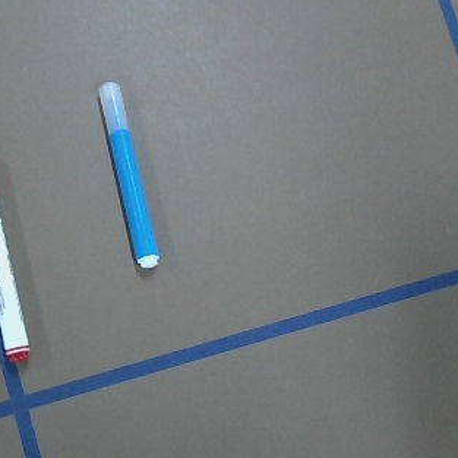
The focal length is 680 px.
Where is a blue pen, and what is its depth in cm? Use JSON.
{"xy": [110, 95], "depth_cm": 51.2}
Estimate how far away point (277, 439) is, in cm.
49.8
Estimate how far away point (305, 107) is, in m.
0.542
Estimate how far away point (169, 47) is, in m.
0.538
